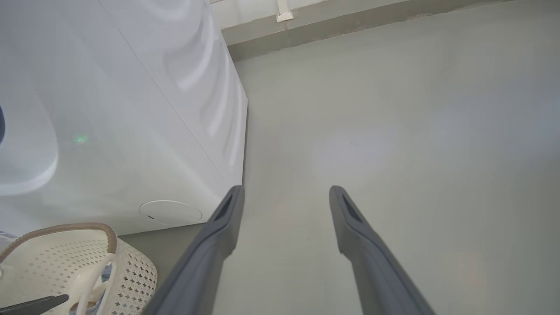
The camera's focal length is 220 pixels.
### So how far away from us is the basket near (x=131, y=262) in this picture (inches)?
13.1 inches

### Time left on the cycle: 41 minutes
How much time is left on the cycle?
41 minutes

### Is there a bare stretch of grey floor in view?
Yes, there is

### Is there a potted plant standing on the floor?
No, there is no potted plant in view.

### Judging from the image, how far is the wall baseboard near (x=349, y=26) from point (x=166, y=148) (inches)?
30.5 inches

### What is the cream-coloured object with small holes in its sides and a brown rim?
A laundry basket

